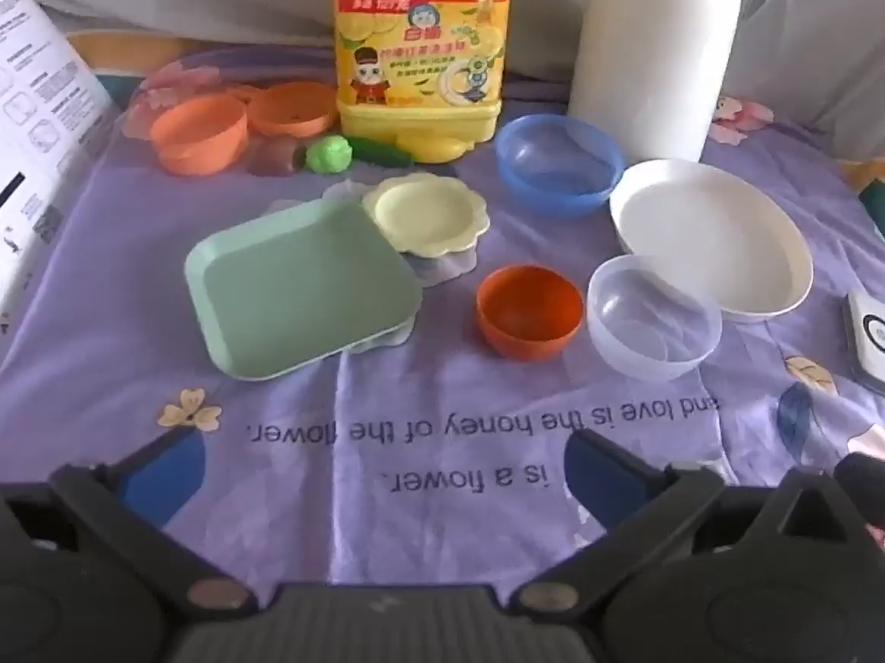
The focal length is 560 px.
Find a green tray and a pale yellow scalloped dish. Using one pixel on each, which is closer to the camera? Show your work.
Green tray: pixel (294, 285), depth ≈ 39.2 cm
Pale yellow scalloped dish: pixel (424, 213), depth ≈ 44.0 cm
Depths: 39.2 < 44.0
Answer: green tray
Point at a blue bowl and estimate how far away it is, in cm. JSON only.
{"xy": [559, 166], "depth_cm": 47.9}
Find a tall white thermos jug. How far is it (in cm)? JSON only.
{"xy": [664, 9], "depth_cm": 37.7}
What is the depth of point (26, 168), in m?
0.474
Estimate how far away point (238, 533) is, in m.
0.273
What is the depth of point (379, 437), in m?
0.309
